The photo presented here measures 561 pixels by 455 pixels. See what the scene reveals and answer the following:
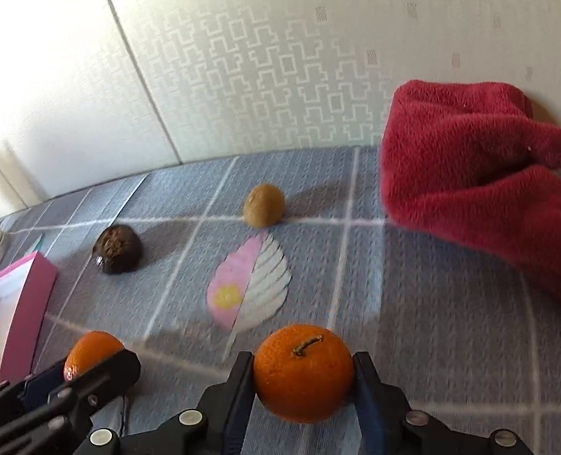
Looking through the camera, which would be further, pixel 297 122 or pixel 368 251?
pixel 297 122

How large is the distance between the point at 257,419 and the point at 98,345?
0.086 m

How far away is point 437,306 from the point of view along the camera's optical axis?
0.422ft

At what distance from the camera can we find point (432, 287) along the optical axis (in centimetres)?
13.7

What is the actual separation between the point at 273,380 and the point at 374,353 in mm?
54

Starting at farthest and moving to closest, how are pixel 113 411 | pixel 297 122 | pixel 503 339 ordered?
pixel 297 122 → pixel 113 411 → pixel 503 339

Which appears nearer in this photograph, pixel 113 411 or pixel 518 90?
pixel 113 411

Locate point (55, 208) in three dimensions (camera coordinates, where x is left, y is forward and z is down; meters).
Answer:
(0.307, 0.337, -0.040)

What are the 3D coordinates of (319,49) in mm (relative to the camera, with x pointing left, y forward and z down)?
(-25, 197, -132)

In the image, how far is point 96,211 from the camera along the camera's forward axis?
0.284 m

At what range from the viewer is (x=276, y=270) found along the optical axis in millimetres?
168

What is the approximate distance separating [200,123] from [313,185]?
0.129 m

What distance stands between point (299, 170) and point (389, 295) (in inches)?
5.01

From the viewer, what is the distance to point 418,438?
2.24 inches

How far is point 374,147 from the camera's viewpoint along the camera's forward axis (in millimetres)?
236

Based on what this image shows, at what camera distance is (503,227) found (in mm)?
111

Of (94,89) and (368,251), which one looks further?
(94,89)

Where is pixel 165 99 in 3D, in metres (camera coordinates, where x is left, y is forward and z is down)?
(0.106, 0.251, -0.121)

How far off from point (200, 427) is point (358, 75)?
0.757ft

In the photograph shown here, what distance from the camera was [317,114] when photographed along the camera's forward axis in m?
0.237

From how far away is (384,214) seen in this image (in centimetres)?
17.8

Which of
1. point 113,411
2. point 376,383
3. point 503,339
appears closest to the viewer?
point 376,383

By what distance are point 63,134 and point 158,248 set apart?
24.0 cm
